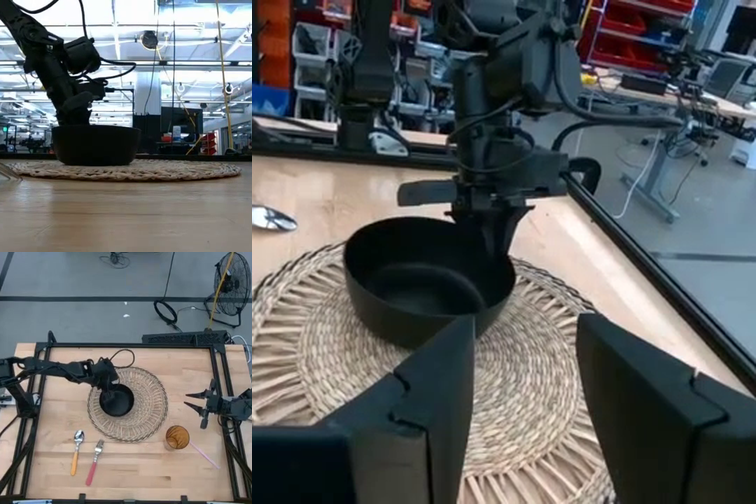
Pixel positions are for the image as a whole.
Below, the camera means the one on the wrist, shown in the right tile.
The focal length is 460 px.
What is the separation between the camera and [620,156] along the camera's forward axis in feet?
13.56

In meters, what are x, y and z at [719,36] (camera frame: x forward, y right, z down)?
(4.926, 2.290, -2.313)

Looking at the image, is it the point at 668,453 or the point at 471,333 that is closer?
the point at 668,453

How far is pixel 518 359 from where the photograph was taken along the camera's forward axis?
41.9cm

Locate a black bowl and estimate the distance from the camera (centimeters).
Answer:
(427, 284), 48.1 centimeters

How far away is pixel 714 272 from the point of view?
2620 millimetres

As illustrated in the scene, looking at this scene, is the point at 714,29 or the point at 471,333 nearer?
the point at 471,333

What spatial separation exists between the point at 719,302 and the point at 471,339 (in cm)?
253.9

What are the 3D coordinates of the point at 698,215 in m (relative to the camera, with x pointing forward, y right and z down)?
(3.321, 1.391, -0.267)

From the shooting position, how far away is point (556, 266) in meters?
0.58

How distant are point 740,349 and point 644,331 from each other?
100 mm

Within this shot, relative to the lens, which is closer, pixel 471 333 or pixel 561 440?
pixel 471 333

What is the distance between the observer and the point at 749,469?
0.05 m

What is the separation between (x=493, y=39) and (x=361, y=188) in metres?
0.33

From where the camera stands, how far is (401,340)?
1.249 ft

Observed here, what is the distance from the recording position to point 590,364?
3.79 inches

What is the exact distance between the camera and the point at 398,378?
6.9cm

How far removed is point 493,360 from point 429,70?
6.872 ft
